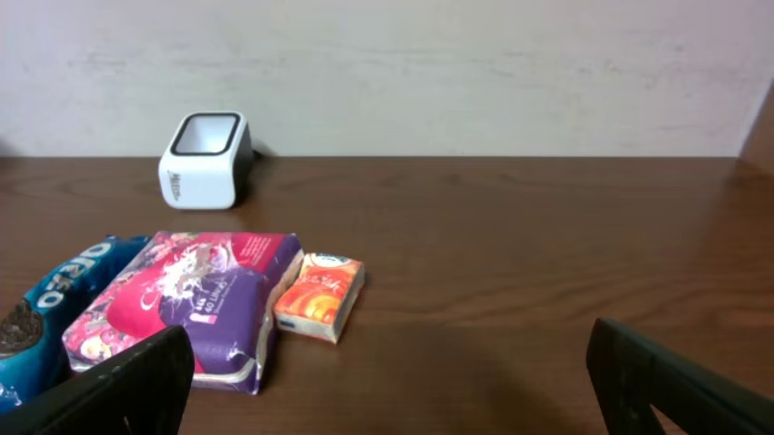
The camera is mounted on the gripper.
Which border of the image, right or left, is farther from the blue Oreo pack? Return JSON.
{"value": "right"}
On a mirror-reversed display of this view, which side of the blue Oreo pack would the packet at (312, 307) show up on, left or right? Return JSON.
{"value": "left"}
Seen from the wrist camera, should the robot steer its gripper left or right to approach the packet at (312, 307)? Return JSON.
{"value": "left"}
